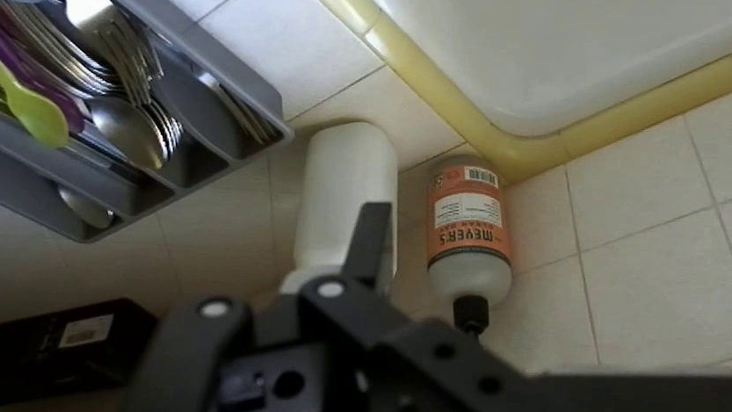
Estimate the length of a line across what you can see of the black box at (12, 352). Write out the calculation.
Actual span ≈ 9.4 cm
Endpoints: (7, 322), (20, 400)
Span in pixels = √((20 − 7)² + (400 − 322)²) = 79 px
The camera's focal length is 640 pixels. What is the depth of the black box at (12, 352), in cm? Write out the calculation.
Depth = focal length × actual span / span in pixels = 640 × 9.4 / 79 = 76.2 cm
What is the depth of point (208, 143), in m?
0.48
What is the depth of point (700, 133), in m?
0.51
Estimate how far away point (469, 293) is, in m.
0.49
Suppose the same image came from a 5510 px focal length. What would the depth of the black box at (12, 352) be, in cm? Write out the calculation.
Depth = focal length × actual span / span in pixels = 5510 × 9.4 / 79 = 655.6 cm
